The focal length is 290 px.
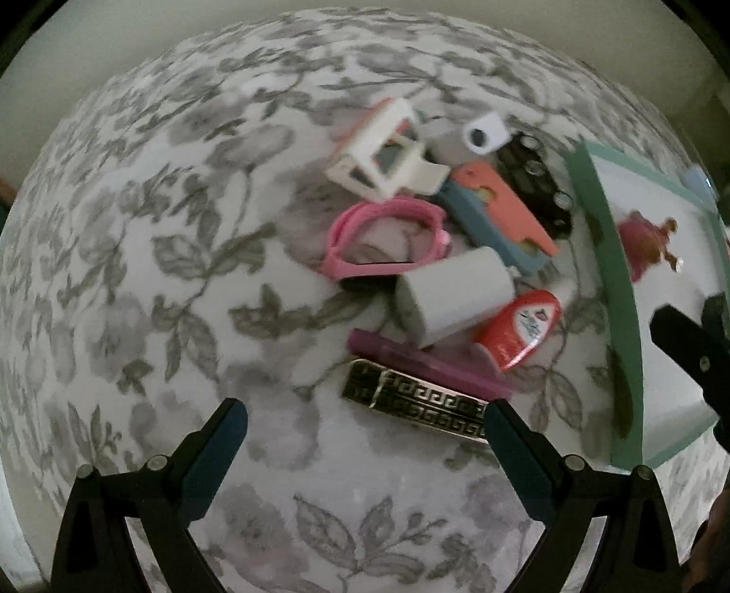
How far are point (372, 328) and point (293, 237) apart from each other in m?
0.068

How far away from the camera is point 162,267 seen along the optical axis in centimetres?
15.8

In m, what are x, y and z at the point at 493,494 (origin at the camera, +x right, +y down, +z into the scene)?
(0.070, 0.105, 0.120)

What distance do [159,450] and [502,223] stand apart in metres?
0.236

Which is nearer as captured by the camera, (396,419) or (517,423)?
(517,423)

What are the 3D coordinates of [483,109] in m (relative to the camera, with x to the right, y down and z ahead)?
(0.095, -0.154, 0.189)

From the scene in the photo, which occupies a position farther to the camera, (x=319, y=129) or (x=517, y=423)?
(x=319, y=129)

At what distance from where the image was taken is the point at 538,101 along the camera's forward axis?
195mm

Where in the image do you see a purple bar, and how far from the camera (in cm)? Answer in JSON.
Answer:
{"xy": [427, 363], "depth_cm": 12.4}

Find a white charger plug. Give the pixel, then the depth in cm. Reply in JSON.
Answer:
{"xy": [452, 297], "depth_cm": 10.8}

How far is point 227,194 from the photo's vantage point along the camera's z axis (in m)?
0.171

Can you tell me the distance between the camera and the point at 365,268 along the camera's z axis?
0.134 m

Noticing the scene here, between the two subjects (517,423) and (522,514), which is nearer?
(517,423)

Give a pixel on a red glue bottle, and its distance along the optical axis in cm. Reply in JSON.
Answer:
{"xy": [520, 332], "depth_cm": 12.5}

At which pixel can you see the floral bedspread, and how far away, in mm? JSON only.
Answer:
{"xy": [149, 277], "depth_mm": 156}

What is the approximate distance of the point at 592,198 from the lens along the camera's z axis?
149 mm

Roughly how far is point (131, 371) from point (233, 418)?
0.113 meters

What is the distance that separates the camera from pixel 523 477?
0.225 feet

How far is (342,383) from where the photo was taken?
13.9cm

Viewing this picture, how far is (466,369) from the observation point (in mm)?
124

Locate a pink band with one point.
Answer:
(384, 238)

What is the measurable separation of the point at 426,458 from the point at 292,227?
14.5 centimetres
